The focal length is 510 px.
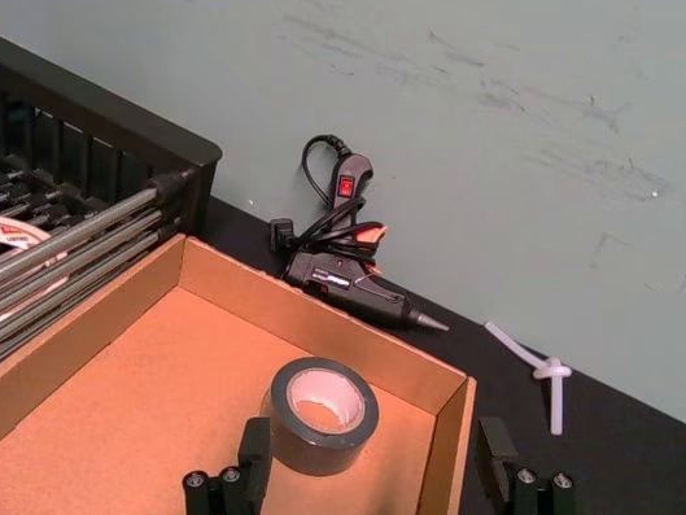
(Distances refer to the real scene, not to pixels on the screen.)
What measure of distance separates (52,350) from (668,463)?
396 millimetres

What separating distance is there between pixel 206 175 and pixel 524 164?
0.674ft

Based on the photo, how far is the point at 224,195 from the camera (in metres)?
0.438

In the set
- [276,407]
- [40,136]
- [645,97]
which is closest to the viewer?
[276,407]

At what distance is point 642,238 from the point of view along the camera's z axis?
33.6 cm

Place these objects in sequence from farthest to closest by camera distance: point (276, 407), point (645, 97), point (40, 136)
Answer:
point (40, 136) → point (645, 97) → point (276, 407)

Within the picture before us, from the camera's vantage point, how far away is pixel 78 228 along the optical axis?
0.773ft

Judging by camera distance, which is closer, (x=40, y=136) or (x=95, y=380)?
(x=95, y=380)

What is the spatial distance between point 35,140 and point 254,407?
9.25 inches

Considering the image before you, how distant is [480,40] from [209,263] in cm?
21.7

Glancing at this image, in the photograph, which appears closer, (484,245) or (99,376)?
(99,376)

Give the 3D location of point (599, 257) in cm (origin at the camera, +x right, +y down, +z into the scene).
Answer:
(18.0, 0.0, 35.2)

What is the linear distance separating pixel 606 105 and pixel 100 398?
33.0 cm

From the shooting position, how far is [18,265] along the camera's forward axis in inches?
8.14

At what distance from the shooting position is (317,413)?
287mm

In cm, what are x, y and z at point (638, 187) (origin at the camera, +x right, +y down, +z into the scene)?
(19.1, -4.5, 32.4)

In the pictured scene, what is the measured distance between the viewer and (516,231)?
1.192ft

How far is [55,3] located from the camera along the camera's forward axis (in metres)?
0.414

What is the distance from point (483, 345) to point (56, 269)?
291 mm

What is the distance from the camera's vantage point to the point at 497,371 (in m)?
0.369

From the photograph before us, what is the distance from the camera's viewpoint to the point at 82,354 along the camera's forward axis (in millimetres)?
260

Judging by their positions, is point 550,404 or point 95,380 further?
point 550,404

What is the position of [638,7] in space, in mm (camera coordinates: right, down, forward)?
(165, -139, 283)
